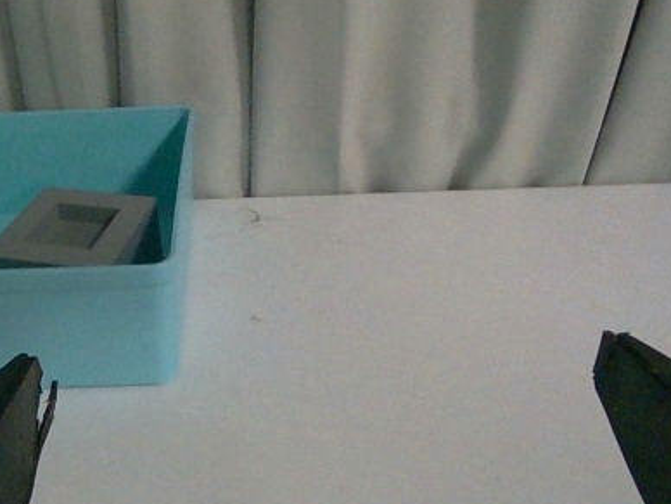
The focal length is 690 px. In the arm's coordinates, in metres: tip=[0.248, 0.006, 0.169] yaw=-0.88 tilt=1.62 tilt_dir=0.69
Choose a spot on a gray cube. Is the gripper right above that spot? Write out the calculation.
Gray cube: pixel (68, 227)
Spot straight below the gripper: below the picture
Error right in the picture ≈ -0.133 m
Error up in the picture ≈ 0.346 m
Picture right, in the arm's axes = (cos(yaw), sin(yaw)) = (cos(-0.88), sin(-0.88)) = (0.637, -0.771)
Picture up, in the arm's axes = (-sin(yaw), cos(yaw)) = (0.771, 0.637)
Move = error right · picture right + error up · picture up = -0.133 · (0.637, -0.771) + 0.346 · (0.771, 0.637) = (0.182, 0.323) m
Target = tip + move = (0.248, 0.006) + (0.182, 0.323) = (0.430, 0.329) m
Distance to move = √(0.182² + 0.323²) = 0.371 m
Lined up (within 0.02 m)? 0.371 ≥ 0.02, so no
